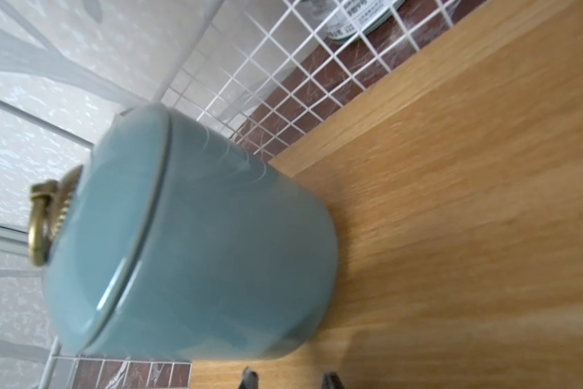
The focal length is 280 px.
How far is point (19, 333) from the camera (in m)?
0.466
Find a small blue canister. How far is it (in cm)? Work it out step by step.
Position in the image: (184, 246)
Edge pixels: (179, 358), (187, 117)
Size in the image = sqrt((187 - 179)^2 + (358 - 117)^2) = 241 px
Real size ≈ 6.5 cm
Distance from the camera = focal length * real size / size in the image = 280 * 6.5 / 241 = 7.6 cm
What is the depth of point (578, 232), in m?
0.067
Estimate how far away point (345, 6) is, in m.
0.149
